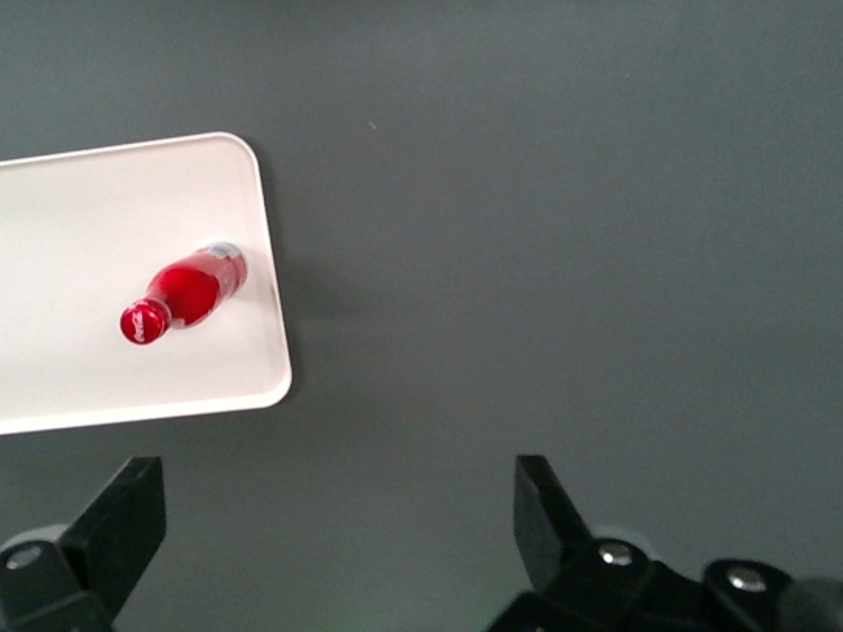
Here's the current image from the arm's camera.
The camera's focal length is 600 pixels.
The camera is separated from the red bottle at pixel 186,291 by 44cm.
